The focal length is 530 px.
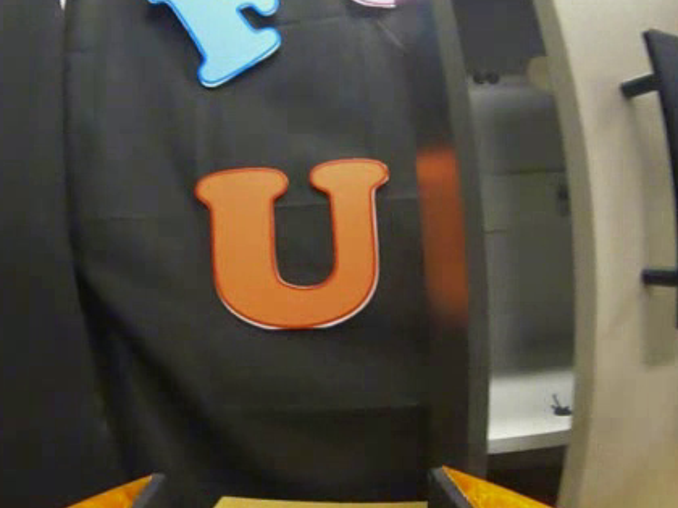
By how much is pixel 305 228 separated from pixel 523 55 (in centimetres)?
42.3

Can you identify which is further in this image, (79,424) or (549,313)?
(79,424)

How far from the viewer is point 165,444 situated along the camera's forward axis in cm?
80.1

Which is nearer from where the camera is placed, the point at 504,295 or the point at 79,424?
the point at 504,295

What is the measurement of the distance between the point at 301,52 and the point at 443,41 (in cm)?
56.4

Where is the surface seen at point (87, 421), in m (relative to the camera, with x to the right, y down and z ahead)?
(-0.427, 0.329, 0.768)

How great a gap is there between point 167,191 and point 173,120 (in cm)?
14.3

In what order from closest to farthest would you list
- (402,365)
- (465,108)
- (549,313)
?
(465,108) → (549,313) → (402,365)

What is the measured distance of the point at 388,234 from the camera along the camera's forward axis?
2.521 feet

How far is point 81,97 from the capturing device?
2.669 ft

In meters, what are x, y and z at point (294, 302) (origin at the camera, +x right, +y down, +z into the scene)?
(-0.067, 0.083, 0.772)

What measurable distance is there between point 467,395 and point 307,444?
0.502m

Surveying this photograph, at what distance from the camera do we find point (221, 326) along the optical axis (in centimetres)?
78.3

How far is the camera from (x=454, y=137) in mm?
320

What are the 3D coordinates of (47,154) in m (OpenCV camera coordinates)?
(-0.485, -0.192, 0.752)

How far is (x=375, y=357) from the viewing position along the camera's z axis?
0.750 meters

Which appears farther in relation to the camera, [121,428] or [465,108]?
[121,428]

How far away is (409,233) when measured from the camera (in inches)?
30.16

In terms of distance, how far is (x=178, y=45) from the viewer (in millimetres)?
837

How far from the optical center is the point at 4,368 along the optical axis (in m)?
0.642

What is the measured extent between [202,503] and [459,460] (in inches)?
25.02

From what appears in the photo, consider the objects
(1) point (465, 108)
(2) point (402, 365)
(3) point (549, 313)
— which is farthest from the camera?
(2) point (402, 365)

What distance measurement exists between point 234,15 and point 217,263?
1.674ft
